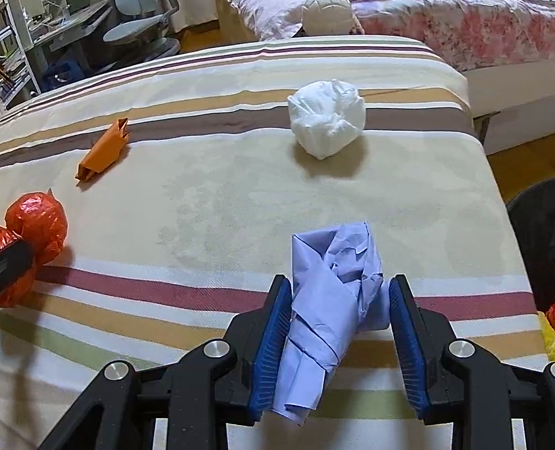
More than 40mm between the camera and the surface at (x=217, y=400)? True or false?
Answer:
True
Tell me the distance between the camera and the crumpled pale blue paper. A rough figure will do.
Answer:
The camera is 107mm from the crumpled pale blue paper.
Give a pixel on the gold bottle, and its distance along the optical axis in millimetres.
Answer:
This photo doesn't show any gold bottle.
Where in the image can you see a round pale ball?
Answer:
(x=326, y=10)
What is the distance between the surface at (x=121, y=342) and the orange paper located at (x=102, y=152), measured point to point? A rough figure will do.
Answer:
~153mm
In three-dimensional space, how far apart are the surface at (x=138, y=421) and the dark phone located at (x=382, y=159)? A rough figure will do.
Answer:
There isn't a dark phone in this view.
